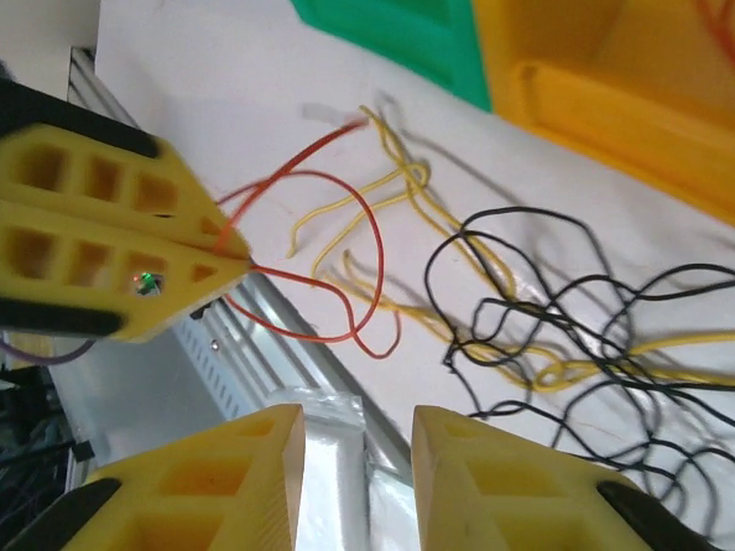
Which side of the green plastic end bin seen at (401, 6) are the jaws on in the picture, left or right?
Left
So in this frame, is the gripper off to the left or the right of the orange bin seen at (605, 58)?
Left
If the gripper moves 9 inches straight forward, do its fingertips overshoot the position level with the orange bin seen at (605, 58)? Reply YES or NO.
YES
